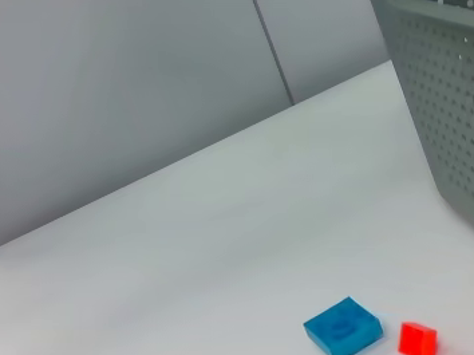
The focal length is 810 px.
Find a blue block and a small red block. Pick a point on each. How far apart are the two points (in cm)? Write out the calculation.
Blue block: at (346, 327), depth ≈ 45.2 cm
Small red block: at (418, 343), depth ≈ 41.7 cm
Gap across the image ≈ 3.1 cm
Depth gap = 45.2 - 41.7 = 3.5 cm
Straight-line distance = sqrt(gap across the image^2 + depth gap^2) = sqrt(3.1^2 + 3.5^2) = 4.7 cm
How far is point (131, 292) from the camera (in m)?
0.60
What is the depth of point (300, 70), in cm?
85.6
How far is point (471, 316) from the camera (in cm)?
43.7
